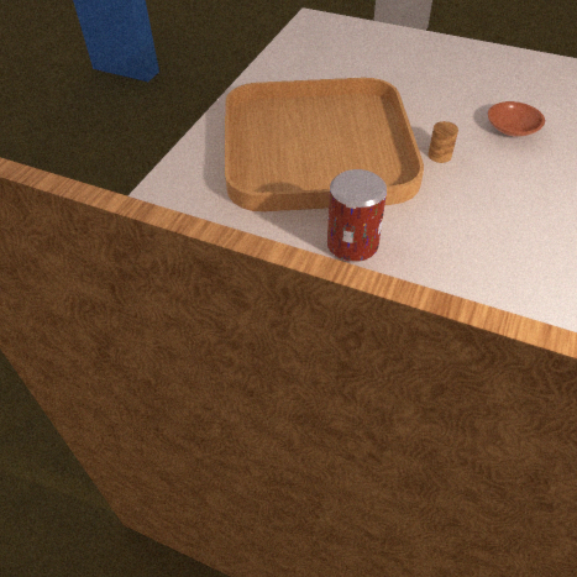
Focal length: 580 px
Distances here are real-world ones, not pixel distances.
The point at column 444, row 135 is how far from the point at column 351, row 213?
28.1 centimetres.
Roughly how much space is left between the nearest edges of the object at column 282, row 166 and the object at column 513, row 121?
14.0 centimetres.
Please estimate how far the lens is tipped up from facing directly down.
40°.
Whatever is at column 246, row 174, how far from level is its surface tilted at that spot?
0°.
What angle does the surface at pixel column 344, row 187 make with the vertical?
90°.
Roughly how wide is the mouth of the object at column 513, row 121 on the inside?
8.6 centimetres.
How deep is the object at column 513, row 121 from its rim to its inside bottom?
2.3 centimetres.
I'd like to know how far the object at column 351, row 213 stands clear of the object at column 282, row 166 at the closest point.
4.5 centimetres.
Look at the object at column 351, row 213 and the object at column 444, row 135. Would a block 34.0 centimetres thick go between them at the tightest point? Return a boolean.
False
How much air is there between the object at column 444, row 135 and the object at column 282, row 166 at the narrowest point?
2.6 centimetres.
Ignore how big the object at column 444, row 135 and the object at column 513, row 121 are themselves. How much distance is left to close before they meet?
8.7 centimetres.
